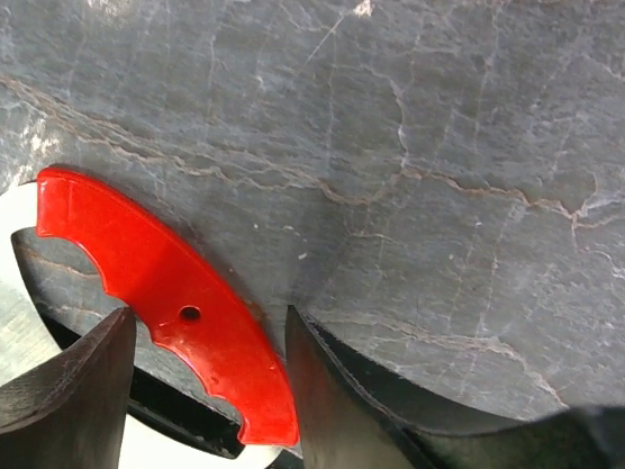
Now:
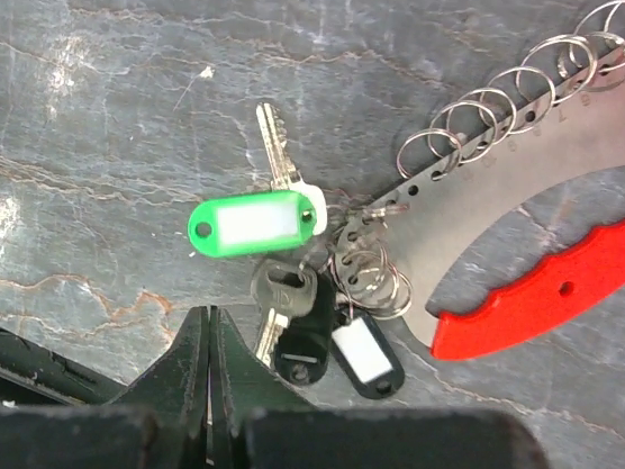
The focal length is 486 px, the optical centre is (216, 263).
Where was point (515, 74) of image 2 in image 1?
out of view
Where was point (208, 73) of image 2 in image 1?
[365, 9]
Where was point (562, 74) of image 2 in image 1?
out of view
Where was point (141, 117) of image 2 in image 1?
[261, 66]
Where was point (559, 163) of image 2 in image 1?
out of view
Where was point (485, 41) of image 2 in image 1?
out of view
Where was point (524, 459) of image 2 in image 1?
on the gripper
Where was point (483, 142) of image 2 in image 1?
out of view
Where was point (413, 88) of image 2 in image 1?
out of view
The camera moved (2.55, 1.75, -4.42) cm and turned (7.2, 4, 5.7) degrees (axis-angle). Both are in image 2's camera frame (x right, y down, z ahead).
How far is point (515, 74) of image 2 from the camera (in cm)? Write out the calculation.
Same point in image 1: out of view, so can't triangulate
Depth ≈ 17.7 cm
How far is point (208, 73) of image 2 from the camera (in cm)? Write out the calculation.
Same point in image 1: (365, 9)
Lens distortion: small
Corrected for the turn = (365, 9) rotated by (-7.2, -4, -5.7) degrees = (300, 75)
Parallax in x = 300 − 208 = 92 px
Pixels from centre = 300 − 216 = 84 px
Depth = (focal length × move right − pixels from centre × move ahead) ÷ parallax = (486 × 2.55 − 84 × (-4.42)) ÷ 92 = (1239.3 − (-371.28)) ÷ 92 = 1610.58 ÷ 92 = 17.5 cm
